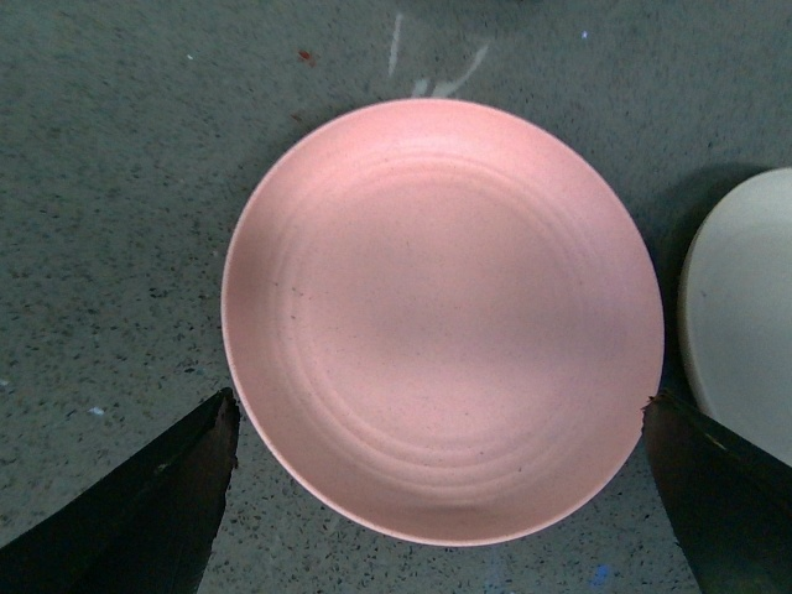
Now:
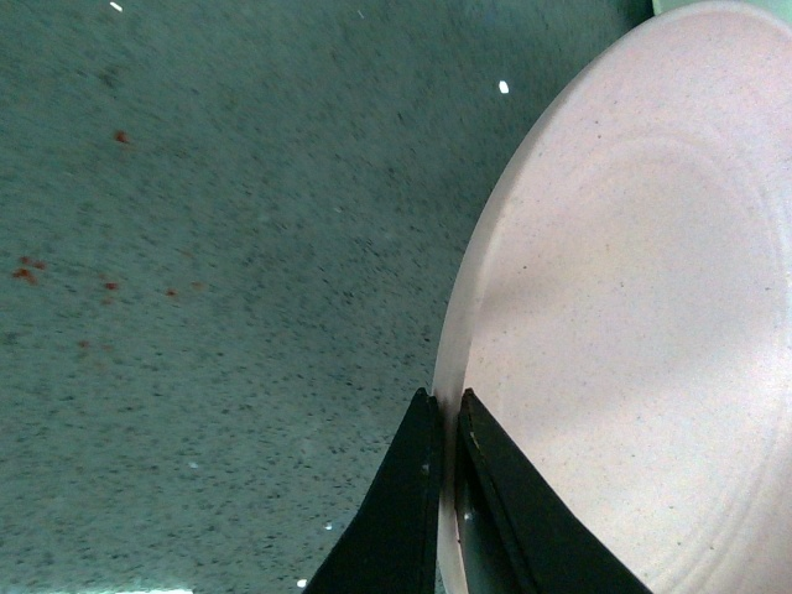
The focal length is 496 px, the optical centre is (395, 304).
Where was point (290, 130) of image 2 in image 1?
out of view
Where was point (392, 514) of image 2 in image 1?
on the gripper
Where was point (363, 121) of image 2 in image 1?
out of view
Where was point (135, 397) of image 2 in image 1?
out of view
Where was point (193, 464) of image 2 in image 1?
out of view
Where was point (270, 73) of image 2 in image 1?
out of view
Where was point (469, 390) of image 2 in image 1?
on the gripper
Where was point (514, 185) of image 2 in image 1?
moved
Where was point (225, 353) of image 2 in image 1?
out of view
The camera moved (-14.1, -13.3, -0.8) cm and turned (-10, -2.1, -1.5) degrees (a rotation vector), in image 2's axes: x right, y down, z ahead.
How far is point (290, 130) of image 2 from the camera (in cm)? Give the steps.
Match in image 1: out of view, so can't triangulate
Estimated depth: about 25.2 cm
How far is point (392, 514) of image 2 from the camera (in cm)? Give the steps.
Match in image 1: it moves with the camera, so can't triangulate
Estimated depth: about 6.7 cm
